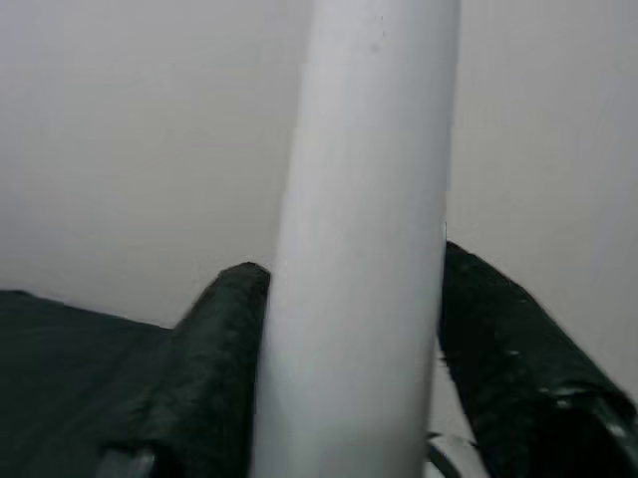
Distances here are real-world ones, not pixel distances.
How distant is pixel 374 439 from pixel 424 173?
1.84 inches

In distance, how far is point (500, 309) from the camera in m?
0.069

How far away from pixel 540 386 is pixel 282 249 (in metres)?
0.047

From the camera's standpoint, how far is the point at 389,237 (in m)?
0.070

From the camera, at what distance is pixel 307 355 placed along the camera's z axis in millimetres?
69

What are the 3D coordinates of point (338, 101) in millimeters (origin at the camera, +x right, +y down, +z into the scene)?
(3, -26, 78)

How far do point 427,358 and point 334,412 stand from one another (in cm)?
1.9

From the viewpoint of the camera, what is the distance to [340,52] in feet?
0.258

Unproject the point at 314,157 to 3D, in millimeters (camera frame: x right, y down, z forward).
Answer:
(-2, -15, 77)

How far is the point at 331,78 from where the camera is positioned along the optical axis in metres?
0.079

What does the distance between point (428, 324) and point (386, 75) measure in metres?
0.046

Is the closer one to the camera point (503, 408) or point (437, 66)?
point (503, 408)

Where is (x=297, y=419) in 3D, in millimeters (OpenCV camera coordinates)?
(-4, 31, 68)

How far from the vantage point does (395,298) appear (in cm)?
6.8

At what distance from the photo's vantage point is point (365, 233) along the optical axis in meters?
0.071

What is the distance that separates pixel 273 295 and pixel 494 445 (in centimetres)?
4.3

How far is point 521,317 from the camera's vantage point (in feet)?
0.221

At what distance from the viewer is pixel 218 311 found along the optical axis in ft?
0.240

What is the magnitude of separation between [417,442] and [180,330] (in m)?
0.044
